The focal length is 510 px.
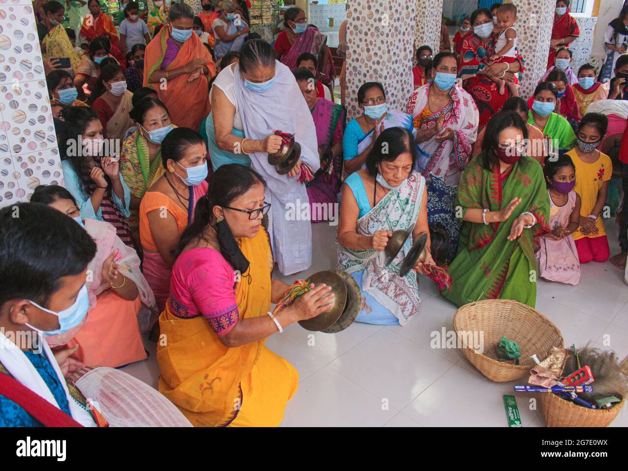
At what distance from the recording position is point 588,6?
1074 centimetres

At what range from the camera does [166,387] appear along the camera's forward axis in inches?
99.8

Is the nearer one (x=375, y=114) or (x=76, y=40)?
(x=375, y=114)

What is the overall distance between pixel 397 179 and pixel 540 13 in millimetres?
3621

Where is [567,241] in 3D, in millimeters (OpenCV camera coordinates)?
(1995, 48, 3991)

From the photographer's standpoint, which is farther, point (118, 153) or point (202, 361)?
point (118, 153)

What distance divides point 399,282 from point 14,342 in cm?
244

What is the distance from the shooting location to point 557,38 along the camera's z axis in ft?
27.2

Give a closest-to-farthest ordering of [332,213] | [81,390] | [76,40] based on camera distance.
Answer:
[81,390] → [332,213] → [76,40]

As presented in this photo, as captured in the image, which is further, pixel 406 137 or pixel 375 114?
pixel 375 114

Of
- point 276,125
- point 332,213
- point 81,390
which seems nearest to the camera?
point 81,390

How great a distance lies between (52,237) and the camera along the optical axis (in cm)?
129

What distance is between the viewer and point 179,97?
4854 mm

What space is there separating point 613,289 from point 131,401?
11.2ft

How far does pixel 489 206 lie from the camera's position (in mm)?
3478

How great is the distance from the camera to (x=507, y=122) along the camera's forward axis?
10.9 feet

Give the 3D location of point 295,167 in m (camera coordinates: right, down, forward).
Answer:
(-0.13, -0.49, 3.64)

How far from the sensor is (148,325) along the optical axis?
3226 millimetres

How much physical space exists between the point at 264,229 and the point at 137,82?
4.12 m

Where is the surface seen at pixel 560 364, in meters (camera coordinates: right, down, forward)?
(1.25, 0.65, 2.57)

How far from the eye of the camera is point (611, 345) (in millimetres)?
3125

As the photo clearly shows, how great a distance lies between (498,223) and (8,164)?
9.87ft

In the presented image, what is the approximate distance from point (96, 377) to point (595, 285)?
3.48 m
